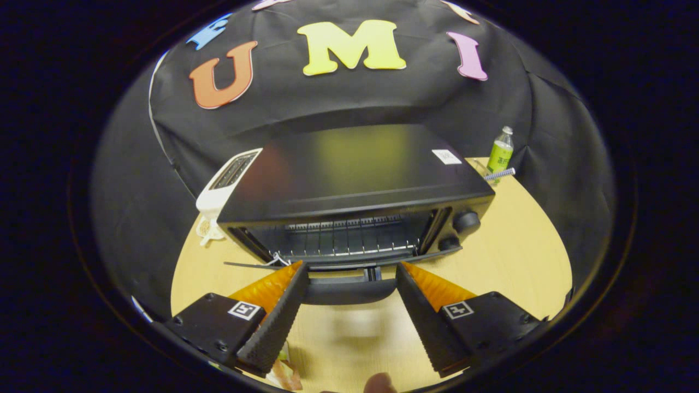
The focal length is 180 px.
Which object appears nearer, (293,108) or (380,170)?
(380,170)

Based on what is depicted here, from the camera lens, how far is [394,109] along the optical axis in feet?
1.708

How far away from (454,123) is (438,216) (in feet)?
1.972

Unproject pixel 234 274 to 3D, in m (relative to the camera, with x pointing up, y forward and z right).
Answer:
(-0.188, 0.280, -0.261)

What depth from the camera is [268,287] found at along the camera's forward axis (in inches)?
3.76

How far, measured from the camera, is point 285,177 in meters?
0.200

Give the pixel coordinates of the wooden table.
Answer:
(524, 256)

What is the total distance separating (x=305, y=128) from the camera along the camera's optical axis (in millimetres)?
540

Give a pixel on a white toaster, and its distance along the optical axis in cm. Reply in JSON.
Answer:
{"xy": [226, 183], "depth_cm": 26.8}

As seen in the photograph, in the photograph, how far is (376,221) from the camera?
0.334 meters

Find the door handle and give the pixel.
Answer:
[349, 290]

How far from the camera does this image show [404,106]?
0.513 meters

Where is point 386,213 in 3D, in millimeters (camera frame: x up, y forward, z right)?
(-15, 158, 29)

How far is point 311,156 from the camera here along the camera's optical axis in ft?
0.760

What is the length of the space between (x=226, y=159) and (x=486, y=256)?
0.895 metres

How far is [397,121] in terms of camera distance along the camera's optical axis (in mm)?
552

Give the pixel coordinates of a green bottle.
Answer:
[501,152]

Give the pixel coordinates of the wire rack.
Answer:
[338, 240]

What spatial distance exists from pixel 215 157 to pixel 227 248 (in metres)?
0.466

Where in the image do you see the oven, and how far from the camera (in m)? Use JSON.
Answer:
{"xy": [355, 185], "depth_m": 0.176}

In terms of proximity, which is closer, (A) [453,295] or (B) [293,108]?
(A) [453,295]

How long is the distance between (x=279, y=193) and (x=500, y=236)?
0.438 metres

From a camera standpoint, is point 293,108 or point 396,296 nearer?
point 396,296
